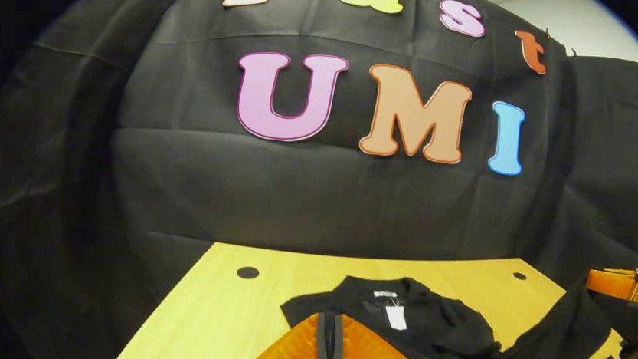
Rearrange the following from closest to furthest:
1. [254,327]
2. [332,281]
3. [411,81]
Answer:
[254,327] < [332,281] < [411,81]

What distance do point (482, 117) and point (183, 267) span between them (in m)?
1.10

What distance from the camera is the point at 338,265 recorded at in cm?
58.9

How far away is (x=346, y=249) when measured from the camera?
67.9 centimetres

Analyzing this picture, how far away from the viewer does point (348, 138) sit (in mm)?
630

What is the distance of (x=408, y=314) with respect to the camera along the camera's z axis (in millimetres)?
349

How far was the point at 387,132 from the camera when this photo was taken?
62.8 centimetres

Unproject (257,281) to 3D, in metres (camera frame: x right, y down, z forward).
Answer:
(-0.133, 0.240, 0.462)

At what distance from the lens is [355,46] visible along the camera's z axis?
1.971ft

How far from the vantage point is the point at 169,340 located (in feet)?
0.77

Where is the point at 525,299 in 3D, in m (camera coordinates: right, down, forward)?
(0.528, 0.330, 0.373)

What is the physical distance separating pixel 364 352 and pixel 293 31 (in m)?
0.79

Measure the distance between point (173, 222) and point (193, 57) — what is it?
574mm

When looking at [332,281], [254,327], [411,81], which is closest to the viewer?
[254,327]

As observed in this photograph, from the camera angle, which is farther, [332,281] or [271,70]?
[271,70]

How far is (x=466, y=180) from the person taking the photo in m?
0.64

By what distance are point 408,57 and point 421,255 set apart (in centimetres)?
69.5

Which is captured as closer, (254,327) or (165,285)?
(254,327)

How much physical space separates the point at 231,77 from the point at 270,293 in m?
0.63

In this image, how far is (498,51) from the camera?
567 millimetres

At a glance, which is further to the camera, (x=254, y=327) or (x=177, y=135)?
(x=177, y=135)

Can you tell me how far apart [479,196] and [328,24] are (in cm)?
75.9

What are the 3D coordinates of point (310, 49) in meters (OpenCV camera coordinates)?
(-0.029, -0.422, 0.602)
